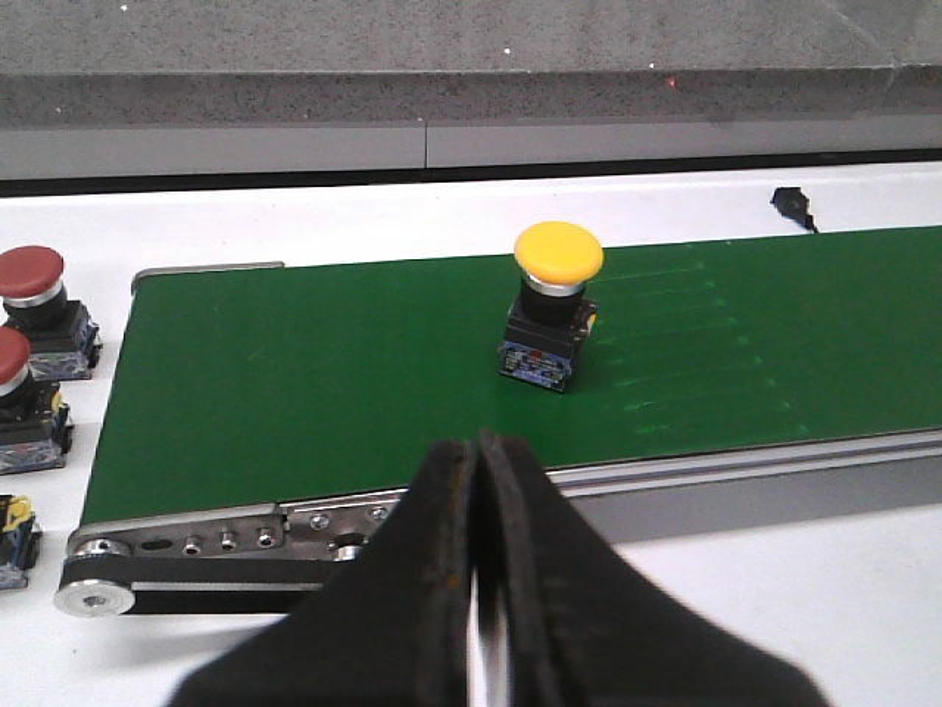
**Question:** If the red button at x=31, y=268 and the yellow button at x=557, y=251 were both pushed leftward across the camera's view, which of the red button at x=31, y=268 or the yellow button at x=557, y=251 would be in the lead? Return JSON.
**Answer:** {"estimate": "the red button"}

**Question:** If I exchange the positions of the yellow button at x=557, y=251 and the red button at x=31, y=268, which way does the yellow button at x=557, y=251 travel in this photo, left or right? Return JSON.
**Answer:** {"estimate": "left"}

